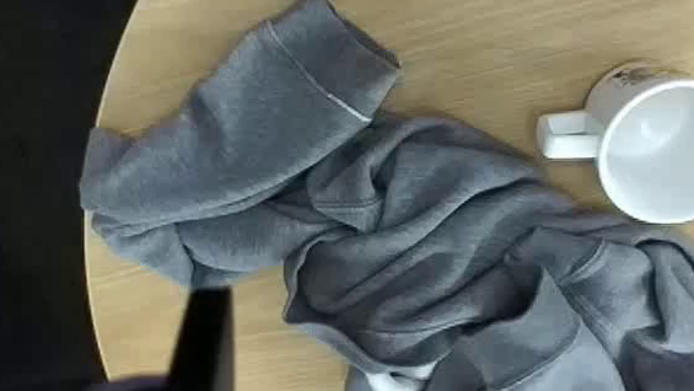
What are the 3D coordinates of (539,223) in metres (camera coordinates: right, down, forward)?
(0.133, 0.019, 0.632)

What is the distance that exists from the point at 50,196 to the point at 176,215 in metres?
0.96

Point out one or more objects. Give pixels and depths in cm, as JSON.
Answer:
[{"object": "white mug", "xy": [666, 144], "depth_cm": 62.7}, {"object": "grey sweatshirt", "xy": [549, 357], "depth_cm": 62.4}]

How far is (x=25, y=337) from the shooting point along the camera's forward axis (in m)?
1.62

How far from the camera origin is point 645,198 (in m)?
0.60

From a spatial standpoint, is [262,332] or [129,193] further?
[262,332]

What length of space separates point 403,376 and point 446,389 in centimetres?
3.4

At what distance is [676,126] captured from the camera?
0.62 meters

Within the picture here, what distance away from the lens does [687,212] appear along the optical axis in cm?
59.1

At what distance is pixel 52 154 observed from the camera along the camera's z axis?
148.1cm

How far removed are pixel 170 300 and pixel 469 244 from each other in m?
0.25

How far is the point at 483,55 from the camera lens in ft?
2.10

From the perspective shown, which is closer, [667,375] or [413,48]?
[413,48]

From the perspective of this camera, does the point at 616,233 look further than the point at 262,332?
No

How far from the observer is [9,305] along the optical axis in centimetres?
159.2

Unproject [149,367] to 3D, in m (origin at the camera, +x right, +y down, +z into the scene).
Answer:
(-0.165, 0.143, 0.741)

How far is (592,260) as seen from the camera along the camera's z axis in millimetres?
632

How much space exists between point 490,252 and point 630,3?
0.636 ft
